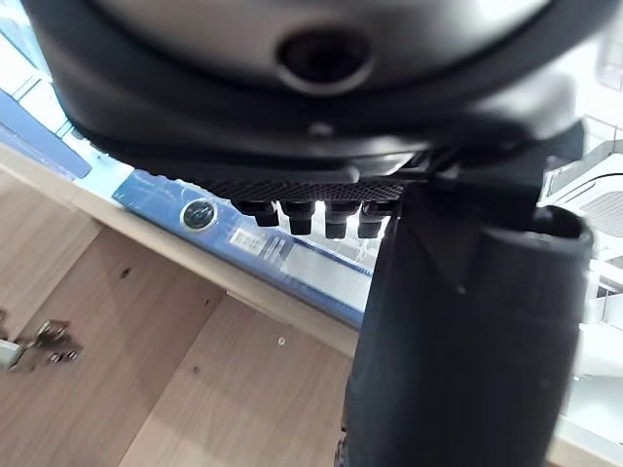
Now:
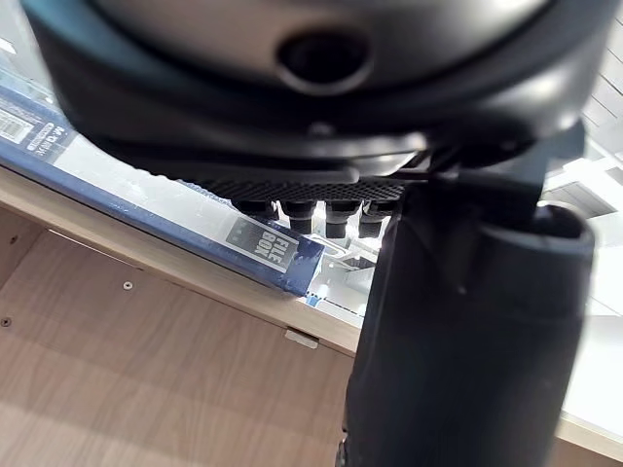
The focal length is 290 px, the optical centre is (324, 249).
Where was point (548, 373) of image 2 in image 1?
on the gripper
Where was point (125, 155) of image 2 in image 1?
on the gripper
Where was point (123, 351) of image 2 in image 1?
[278, 403]
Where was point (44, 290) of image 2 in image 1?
[222, 343]
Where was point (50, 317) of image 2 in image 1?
[225, 367]
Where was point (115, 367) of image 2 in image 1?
[272, 417]
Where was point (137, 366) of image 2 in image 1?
[289, 419]
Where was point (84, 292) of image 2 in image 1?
[250, 346]
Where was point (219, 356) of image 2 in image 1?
hidden
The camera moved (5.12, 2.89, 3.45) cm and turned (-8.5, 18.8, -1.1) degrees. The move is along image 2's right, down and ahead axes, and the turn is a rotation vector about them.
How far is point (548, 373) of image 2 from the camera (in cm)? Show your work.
In image 1: it moves with the camera, so can't triangulate
Depth by eye ≈ 4.4 cm
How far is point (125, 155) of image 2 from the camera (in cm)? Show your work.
In image 1: it moves with the camera, so can't triangulate
Depth by eye ≈ 5.6 cm
